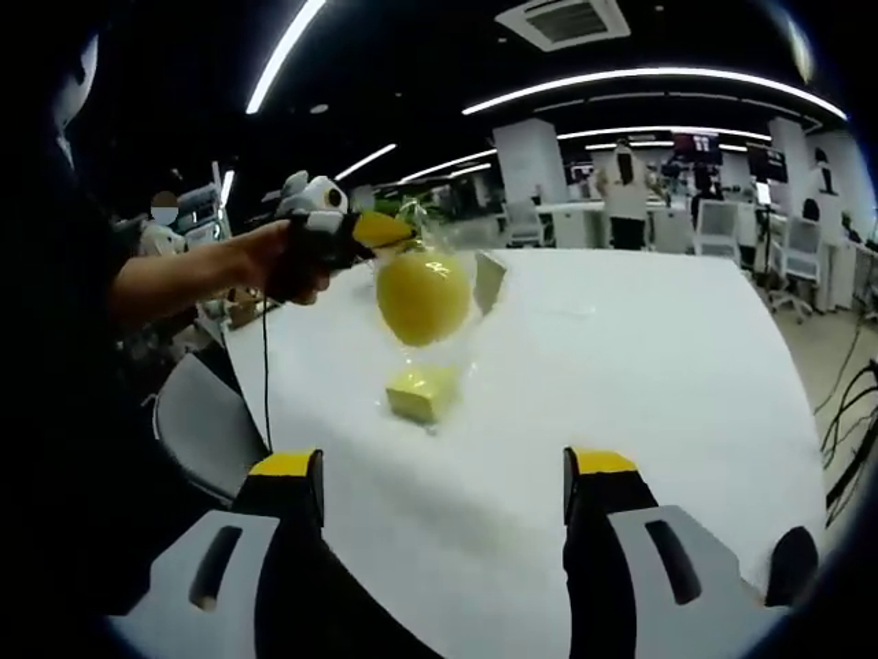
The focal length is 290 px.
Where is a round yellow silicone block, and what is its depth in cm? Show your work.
Position in the image: (421, 284)
Edge pixels: (423, 253), (423, 345)
Size in pixels = 345 - 253 = 92 px
True size ≈ 6.8 cm
Distance from the camera = focal length × true size / size in pixels = 290 × 6.8 / 92 = 21.4 cm
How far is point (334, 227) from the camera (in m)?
0.237
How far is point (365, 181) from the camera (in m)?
5.265
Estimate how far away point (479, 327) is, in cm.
62.3
